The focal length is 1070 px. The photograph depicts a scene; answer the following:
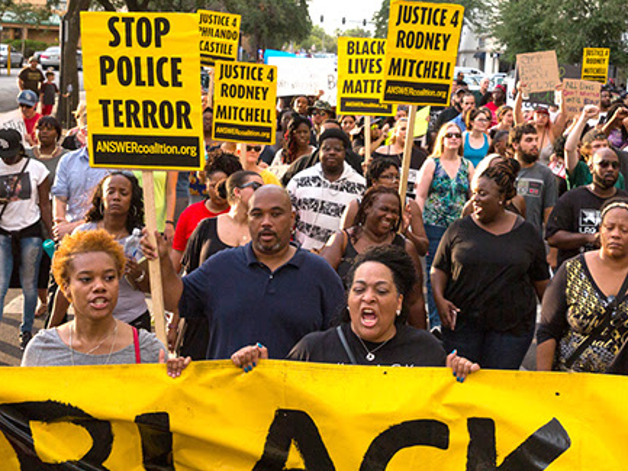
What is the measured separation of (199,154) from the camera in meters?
5.29

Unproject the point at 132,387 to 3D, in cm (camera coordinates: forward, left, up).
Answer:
(398, 64, -54)

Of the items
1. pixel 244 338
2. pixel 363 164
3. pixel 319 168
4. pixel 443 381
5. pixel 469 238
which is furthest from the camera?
pixel 363 164

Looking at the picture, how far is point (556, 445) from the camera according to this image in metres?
3.83

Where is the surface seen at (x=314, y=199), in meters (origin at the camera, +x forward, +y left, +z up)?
(7.74, -0.01, 0.26)

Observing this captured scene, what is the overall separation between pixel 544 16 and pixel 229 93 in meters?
35.6

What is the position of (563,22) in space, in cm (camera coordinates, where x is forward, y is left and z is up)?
(3966, -946, 812)

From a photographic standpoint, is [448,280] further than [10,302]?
No

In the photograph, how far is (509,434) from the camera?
3.86 metres

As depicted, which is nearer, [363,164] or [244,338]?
[244,338]

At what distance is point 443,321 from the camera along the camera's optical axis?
6.07m

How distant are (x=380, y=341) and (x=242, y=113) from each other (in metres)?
5.73

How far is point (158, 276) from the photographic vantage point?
4811 millimetres

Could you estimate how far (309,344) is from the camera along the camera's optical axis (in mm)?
4395

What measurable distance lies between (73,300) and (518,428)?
1847 mm

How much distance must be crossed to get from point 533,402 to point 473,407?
0.22 meters

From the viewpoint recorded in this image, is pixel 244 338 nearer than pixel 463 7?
Yes

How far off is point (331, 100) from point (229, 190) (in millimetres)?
15430

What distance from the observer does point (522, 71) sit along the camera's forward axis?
51.5ft

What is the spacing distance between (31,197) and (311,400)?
5418 mm

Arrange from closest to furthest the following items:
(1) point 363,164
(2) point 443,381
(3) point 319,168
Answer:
1. (2) point 443,381
2. (3) point 319,168
3. (1) point 363,164

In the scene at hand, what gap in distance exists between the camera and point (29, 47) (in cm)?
8012

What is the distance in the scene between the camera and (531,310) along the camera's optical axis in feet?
20.3
